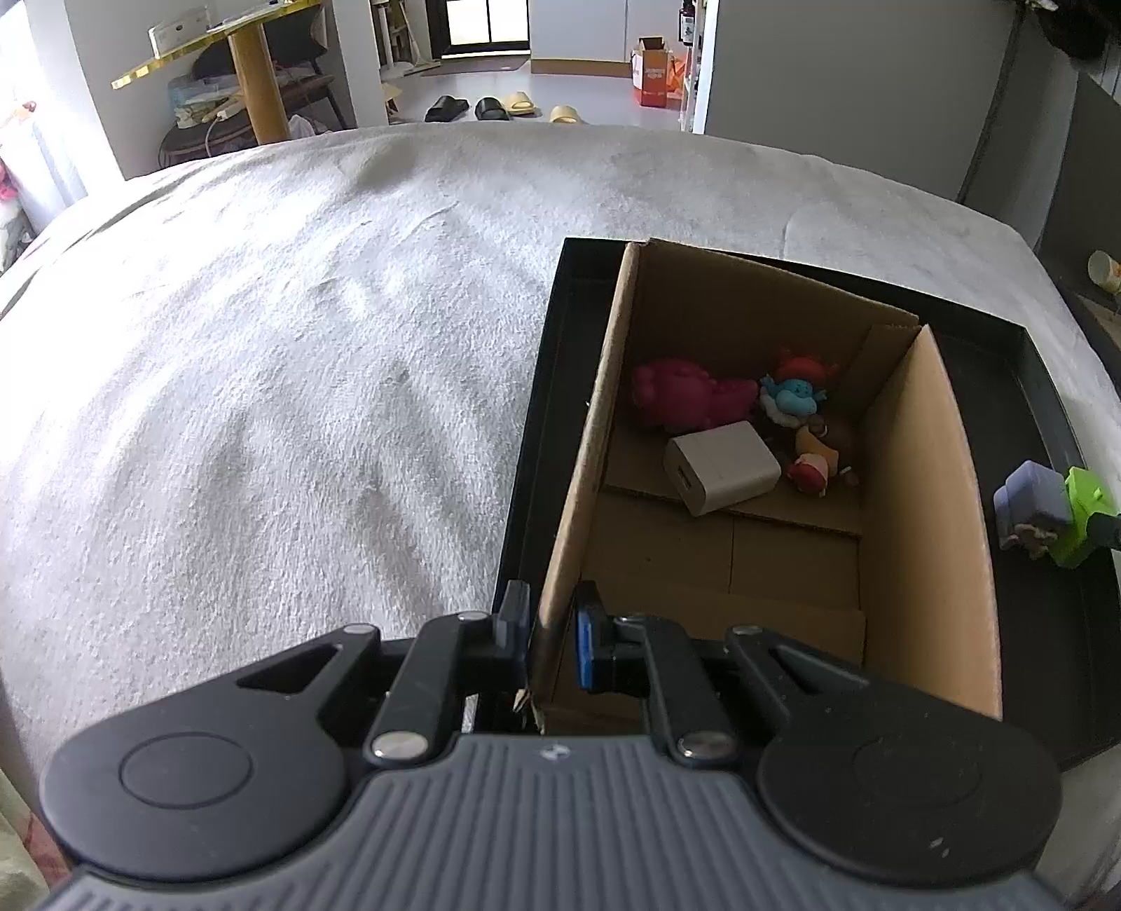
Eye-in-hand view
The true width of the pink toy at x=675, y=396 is 3 cm.
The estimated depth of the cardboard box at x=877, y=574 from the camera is 22 cm.
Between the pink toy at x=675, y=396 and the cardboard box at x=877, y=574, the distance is 14 cm.
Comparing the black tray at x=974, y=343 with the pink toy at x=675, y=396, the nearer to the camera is the pink toy.
